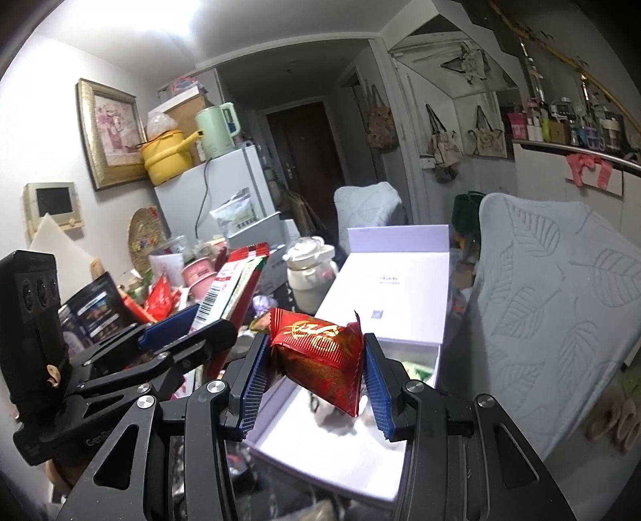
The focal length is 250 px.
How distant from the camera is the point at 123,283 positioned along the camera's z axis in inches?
26.75

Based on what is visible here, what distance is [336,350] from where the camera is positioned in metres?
0.099

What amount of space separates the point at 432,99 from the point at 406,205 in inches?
39.22

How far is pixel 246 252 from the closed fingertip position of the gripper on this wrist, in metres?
0.095

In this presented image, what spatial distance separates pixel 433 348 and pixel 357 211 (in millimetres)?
562

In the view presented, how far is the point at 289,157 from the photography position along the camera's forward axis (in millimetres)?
3570

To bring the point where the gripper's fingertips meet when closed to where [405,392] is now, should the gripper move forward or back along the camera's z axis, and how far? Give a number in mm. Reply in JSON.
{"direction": "back", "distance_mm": 57}

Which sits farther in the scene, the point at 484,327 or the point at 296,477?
the point at 484,327

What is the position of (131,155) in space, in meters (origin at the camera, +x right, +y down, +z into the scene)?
(-0.823, -0.526, 0.778)

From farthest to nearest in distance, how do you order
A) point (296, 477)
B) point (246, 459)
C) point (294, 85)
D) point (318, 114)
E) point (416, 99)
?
point (318, 114) → point (294, 85) → point (416, 99) → point (246, 459) → point (296, 477)

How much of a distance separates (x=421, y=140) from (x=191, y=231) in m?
1.745

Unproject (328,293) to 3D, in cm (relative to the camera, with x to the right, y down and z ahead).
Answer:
(2.4, 3.8, 47.6)

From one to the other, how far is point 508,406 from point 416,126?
6.304 feet

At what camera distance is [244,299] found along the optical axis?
0.155 meters

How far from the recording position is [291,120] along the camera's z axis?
10.837ft

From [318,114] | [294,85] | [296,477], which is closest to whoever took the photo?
[296,477]

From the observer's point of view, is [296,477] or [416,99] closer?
[296,477]

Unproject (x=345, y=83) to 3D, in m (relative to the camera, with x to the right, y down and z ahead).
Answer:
(0.366, -2.335, 2.351)

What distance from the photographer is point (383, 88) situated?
1557mm

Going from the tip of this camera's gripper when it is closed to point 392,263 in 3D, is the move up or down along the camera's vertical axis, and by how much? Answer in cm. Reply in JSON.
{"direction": "up", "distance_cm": 5.7}

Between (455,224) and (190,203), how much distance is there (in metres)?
1.950

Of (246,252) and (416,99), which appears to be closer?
(246,252)

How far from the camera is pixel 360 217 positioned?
0.763 meters

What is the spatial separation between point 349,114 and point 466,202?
2.152m

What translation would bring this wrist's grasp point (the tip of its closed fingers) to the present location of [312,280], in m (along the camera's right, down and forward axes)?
(-0.008, -0.022, 0.373)

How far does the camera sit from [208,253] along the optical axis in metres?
0.791

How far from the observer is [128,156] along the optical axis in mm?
757
